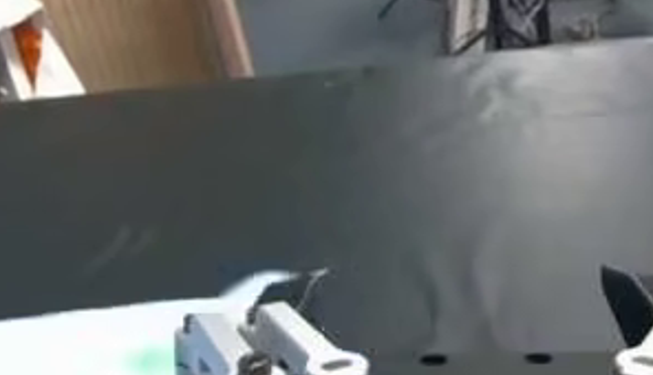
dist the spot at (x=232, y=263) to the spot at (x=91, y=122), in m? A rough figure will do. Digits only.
0.27
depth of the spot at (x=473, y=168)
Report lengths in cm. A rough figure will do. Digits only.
43
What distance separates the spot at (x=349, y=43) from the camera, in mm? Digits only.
3216
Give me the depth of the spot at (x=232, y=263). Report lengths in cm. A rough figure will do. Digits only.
40
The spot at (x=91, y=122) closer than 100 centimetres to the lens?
Yes.
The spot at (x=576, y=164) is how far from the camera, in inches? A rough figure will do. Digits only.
16
